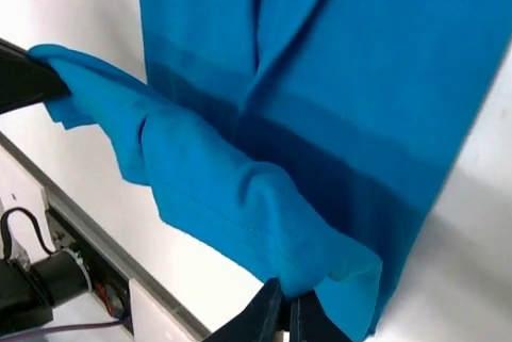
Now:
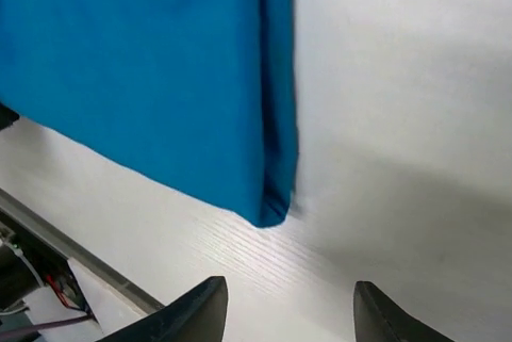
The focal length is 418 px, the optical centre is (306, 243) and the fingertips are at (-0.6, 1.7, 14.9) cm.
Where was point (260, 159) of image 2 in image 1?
[373, 309]
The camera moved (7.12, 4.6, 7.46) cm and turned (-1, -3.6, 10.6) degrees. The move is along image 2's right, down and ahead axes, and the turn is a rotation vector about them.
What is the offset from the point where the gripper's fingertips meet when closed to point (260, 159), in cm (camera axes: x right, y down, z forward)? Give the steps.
Match in image 1: (373, 309)
Lens distortion: small
With the camera's turn undone = (373, 309) rotated by (1, 3.6, -10.6) degrees = (410, 286)
Disparity in x = 410 - 260 = 150 px
Pixels from centre = 410 - 306 = 104 px
Depth = (focal length * move right - pixels from centre * move ahead) / disparity = (418 * 7.12 - 104 * 7.46) / 150 = (2976.16 - 775.84) / 150 = 2200.32 / 150 = 14.7 cm
Right of the camera = (x - centre x) * depth / focal length = (260 - 306) * 14.7 / 418 = -1.6 cm
Down from the camera = (y - centre y) * depth / focal length = (159 - 243) * 14.7 / 418 = -3.0 cm
From the fingertips = (right, down, depth) - fingertips = (-1.6, -3.0, 14.7) - (-0.6, 1.7, 14.9) = (-1.0, -4.7, -0.2) cm
If I closed now, would that point be between the fingertips? no
